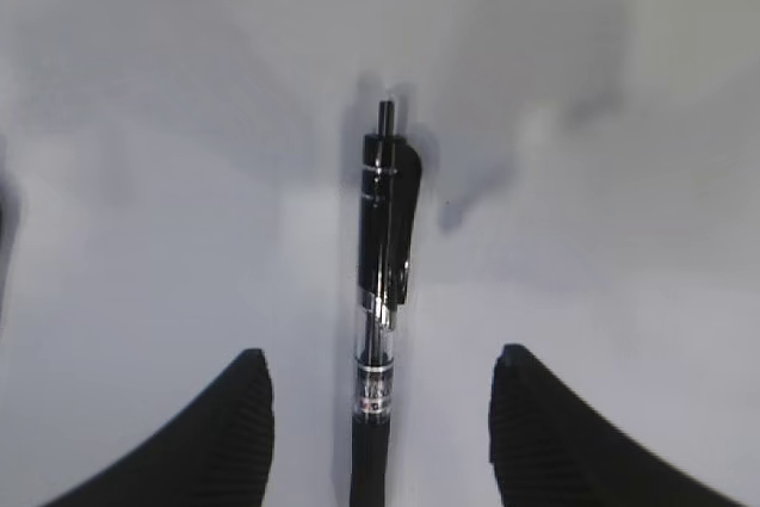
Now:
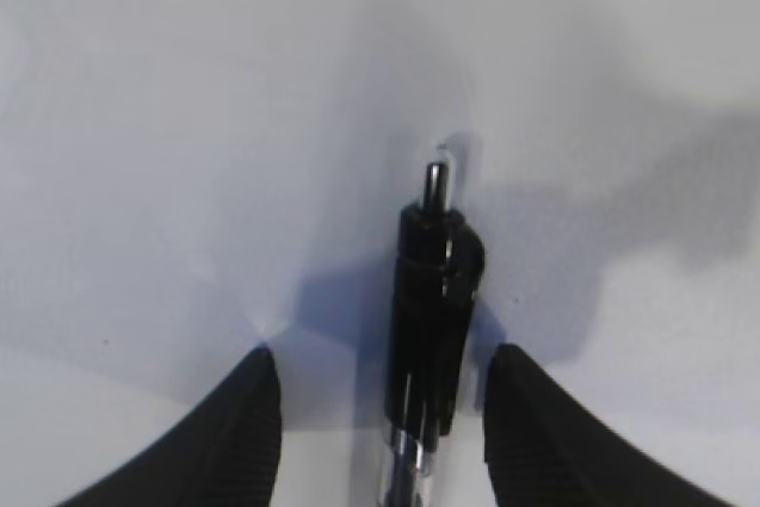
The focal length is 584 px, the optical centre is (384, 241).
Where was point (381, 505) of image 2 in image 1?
[357, 357]
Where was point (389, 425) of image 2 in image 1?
[361, 290]
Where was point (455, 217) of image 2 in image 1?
[400, 138]
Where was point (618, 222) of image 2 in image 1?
[511, 143]
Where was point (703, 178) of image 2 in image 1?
[564, 111]
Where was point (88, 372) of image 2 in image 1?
[150, 262]
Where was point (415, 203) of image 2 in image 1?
[373, 130]
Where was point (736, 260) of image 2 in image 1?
[594, 169]
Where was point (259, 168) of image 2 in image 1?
[269, 110]
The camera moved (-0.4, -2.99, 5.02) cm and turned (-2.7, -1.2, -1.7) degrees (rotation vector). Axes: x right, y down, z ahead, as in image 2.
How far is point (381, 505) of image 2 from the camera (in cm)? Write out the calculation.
Same point in image 1: (357, 357)
Lens distortion: small
Without the rotation = (357, 357) rotated by (2.7, 1.2, 1.7) degrees = (366, 328)
Parallax in y = 328 - 505 = -177 px
Pixels from centre = 328 - 241 = 87 px
Depth = (focal length * move down - pixels from centre * move ahead) / parallax = (584 * (-2.99) - 87 * 5.02) / (-177) = (-1746.16 - 436.74) / (-177) = -2182.9 / (-177) = 12.3 cm
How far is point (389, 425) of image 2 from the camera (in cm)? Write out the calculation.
Same point in image 1: (361, 290)
Lens distortion: small
Without the rotation = (361, 290) rotated by (2.7, 1.2, 1.7) degrees = (372, 262)
Parallax in y = 262 - 425 = -163 px
Pixels from centre = 262 - 241 = 21 px
Depth = (focal length * move down - pixels from centre * move ahead) / parallax = (584 * (-2.99) - 21 * 5.02) / (-163) = (-1746.16 - 105.42) / (-163) = -1851.58 / (-163) = 11.4 cm
